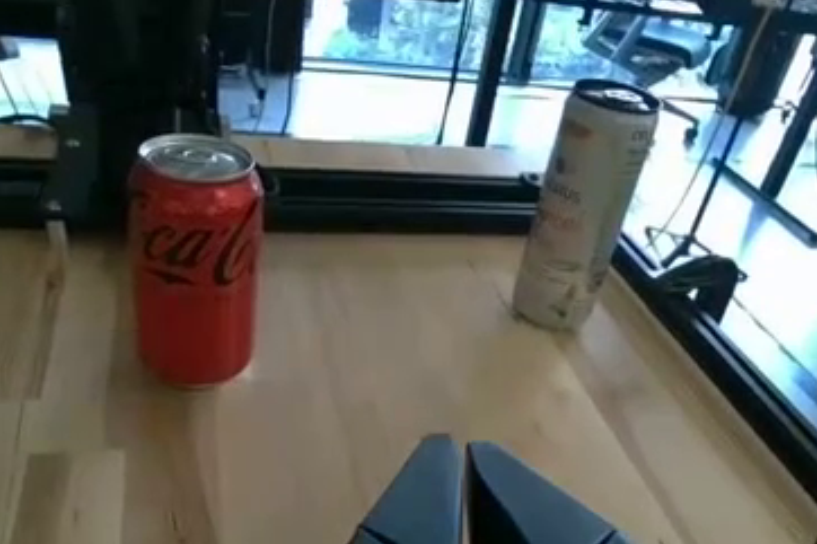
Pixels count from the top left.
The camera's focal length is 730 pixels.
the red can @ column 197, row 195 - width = 6 cm
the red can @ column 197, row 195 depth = 34 cm
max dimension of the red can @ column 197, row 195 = 13 cm
